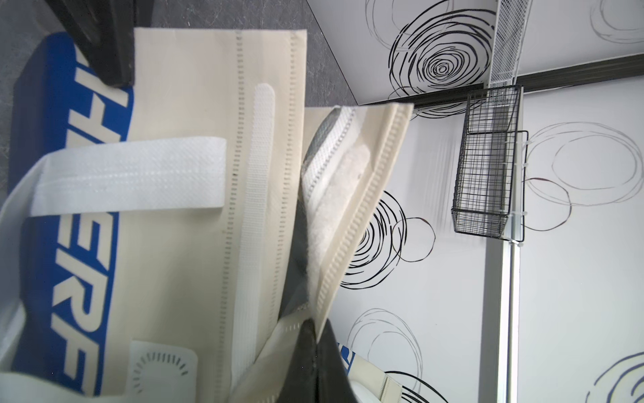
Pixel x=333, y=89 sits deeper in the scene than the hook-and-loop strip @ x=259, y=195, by 51.9 cm.
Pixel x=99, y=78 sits 9.8 cm from the camera.
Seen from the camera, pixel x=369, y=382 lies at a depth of 35.9 cm.
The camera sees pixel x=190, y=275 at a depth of 10.0 cm.
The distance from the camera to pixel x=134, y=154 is 9.7 cm.
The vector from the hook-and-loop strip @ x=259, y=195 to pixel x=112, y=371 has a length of 9.8 cm.
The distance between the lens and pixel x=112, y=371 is 10.0 cm.
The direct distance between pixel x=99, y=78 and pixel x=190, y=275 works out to 8.9 cm.
